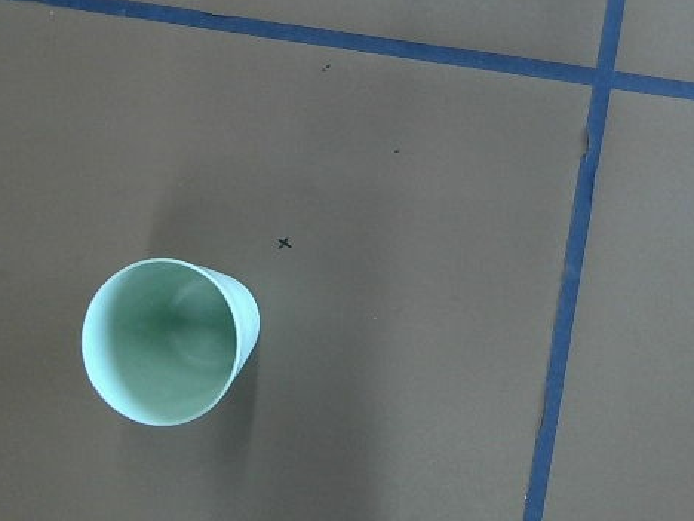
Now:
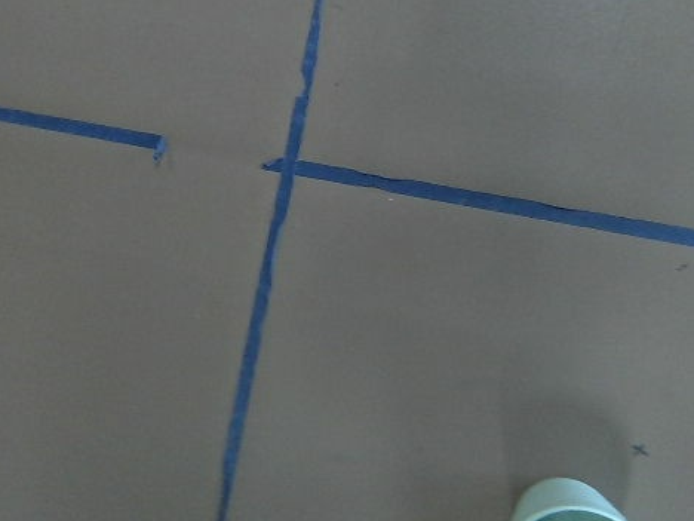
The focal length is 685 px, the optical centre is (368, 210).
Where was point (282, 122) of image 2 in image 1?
out of view
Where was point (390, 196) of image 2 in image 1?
[52, 10]
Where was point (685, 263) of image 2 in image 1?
[329, 64]
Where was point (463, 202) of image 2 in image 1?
[123, 13]
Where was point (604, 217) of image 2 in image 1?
[255, 23]
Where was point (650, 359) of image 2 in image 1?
[296, 157]
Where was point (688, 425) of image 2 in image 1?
[330, 216]
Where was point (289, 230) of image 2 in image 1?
out of view
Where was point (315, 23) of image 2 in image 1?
out of view
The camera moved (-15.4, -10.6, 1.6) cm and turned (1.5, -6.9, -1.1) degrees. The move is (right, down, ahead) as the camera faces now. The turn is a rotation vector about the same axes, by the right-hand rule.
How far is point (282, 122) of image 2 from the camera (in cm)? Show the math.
Same point in image 1: out of view, so can't triangulate
Depth ≈ 44.6 cm
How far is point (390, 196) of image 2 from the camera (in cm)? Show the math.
Same point in image 1: (52, 10)
Lens distortion: small
Without the rotation = (52, 10) rotated by (-1.5, 6.9, 1.1) degrees = (153, 33)
Parallax in x = 153 − 390 = -237 px
Pixels from centre = 153 − 368 = -215 px
Depth = (focal length × move right − pixels from centre × move ahead) / parallax = (685 × (-15.4) − (-215) × 1.6) / (-237) = (-10549 − (-344)) / (-237) = -10205 / (-237) = 43.1 cm
